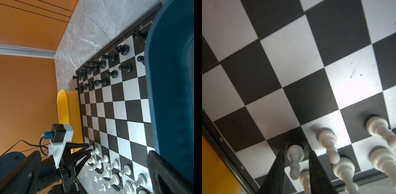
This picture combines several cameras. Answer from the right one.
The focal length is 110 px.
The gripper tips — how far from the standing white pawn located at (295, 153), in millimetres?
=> 3 mm
